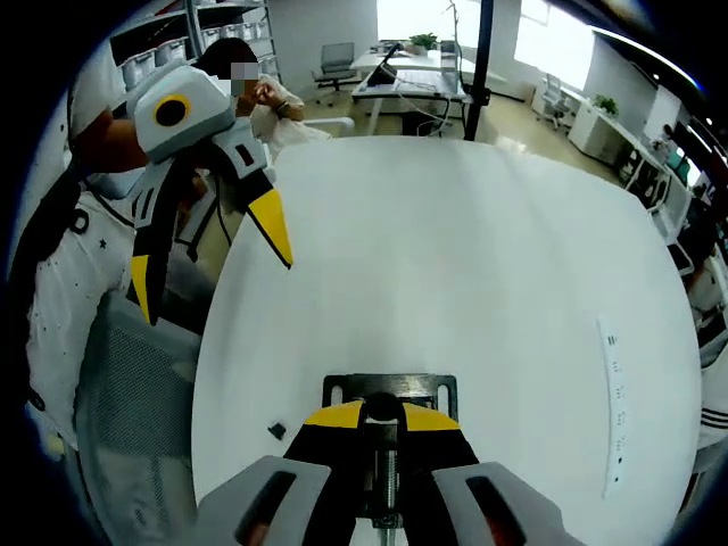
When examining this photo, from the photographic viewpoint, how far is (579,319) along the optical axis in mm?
257

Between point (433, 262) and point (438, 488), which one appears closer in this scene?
point (438, 488)

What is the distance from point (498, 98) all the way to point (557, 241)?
457.7 cm

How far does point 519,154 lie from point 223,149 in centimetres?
62.0

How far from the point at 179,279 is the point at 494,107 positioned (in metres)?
4.082

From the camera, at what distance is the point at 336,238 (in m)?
0.330

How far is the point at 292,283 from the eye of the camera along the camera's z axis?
297 mm

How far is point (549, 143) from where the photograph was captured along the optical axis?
205.8 cm

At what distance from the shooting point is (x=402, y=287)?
0.950ft

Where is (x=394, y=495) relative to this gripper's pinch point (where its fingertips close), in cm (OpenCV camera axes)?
(1.1, 11.5, 2.5)

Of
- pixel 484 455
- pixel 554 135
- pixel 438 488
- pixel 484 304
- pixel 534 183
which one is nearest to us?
pixel 438 488

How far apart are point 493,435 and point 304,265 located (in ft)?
1.011

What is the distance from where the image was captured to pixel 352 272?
0.302 metres

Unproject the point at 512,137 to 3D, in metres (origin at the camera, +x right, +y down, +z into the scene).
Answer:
(1.548, -1.736, 2.028)

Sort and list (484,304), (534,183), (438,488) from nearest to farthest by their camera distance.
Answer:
1. (438,488)
2. (484,304)
3. (534,183)

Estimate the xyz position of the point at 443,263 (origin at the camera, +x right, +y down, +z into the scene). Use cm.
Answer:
(8.6, -3.4, 30.4)

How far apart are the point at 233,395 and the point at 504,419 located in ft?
1.010

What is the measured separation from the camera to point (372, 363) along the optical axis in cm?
24.7

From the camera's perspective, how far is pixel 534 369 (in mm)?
232

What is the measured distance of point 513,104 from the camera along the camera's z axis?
279.7 centimetres

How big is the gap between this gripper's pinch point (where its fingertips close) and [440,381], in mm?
126

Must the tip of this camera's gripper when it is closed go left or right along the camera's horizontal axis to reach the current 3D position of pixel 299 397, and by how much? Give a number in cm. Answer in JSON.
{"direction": "left", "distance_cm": 8.6}

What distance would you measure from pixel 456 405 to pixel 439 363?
1.96 inches

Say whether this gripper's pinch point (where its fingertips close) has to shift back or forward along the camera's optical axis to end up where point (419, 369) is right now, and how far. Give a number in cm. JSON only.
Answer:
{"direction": "forward", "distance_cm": 11.7}

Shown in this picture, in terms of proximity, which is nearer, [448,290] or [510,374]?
[510,374]

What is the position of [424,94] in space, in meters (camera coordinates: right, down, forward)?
(0.110, -0.443, 0.411)

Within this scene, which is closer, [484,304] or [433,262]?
[484,304]
